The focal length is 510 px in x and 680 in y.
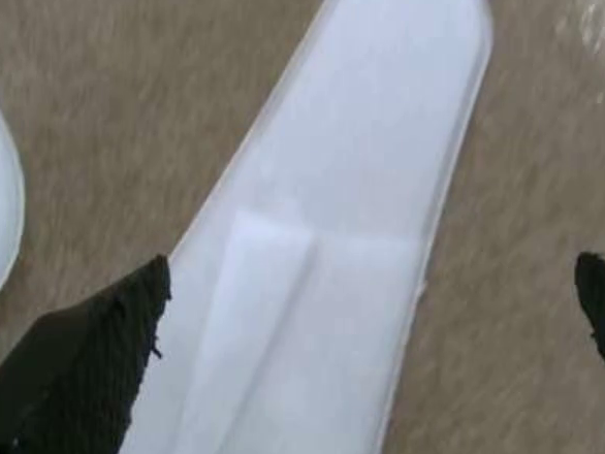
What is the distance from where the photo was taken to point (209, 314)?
8.71 inches

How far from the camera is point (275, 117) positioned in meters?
0.25

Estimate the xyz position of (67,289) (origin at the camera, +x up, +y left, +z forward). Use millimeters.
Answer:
(-21, 103, 226)

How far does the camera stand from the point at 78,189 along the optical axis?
0.785ft

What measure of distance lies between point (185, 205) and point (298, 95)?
69mm

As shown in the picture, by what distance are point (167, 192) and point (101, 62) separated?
0.06 metres

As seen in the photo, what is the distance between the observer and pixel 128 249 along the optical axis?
0.23 meters

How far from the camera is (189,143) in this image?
247mm

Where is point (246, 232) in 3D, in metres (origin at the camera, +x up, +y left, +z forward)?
(-0.002, 0.025, 0.231)

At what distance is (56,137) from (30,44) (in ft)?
0.14

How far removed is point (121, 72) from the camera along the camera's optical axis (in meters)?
0.26

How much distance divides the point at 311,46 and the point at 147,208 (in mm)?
101

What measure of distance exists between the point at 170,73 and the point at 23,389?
194 mm

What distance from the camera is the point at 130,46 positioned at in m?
0.26

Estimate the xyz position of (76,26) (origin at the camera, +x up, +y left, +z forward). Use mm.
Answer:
(75, 112, 265)

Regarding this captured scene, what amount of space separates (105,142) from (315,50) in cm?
10.7

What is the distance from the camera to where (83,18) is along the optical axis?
0.872ft

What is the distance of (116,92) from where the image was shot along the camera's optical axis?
0.833 feet
